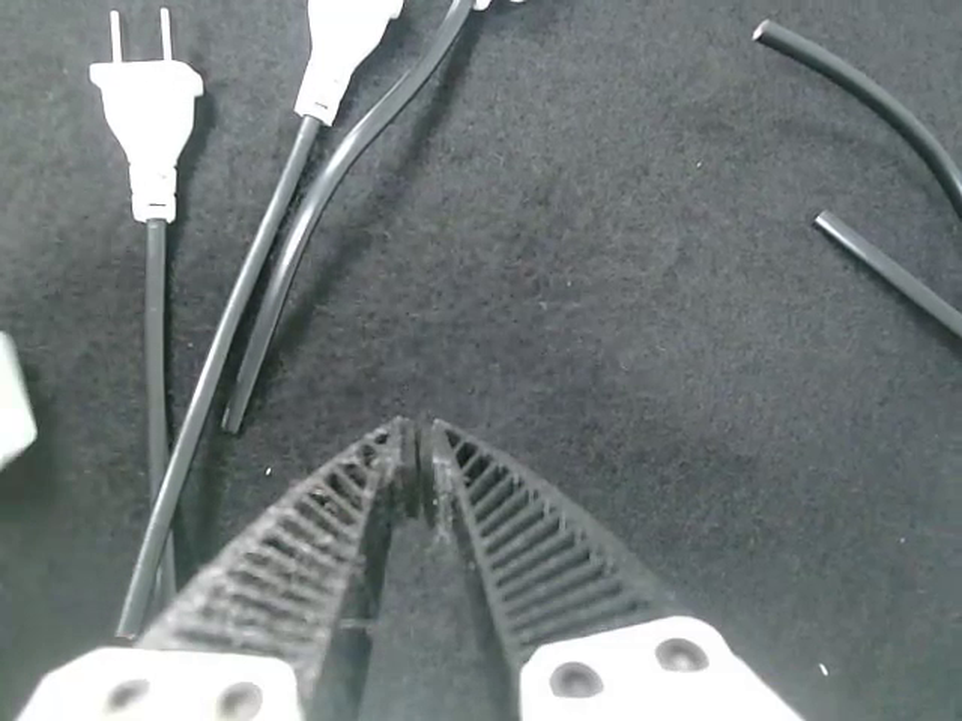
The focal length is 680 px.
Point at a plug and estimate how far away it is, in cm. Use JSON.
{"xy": [148, 96], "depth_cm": 16.7}
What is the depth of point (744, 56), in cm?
17.8
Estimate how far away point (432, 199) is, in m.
0.174
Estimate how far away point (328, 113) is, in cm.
17.4
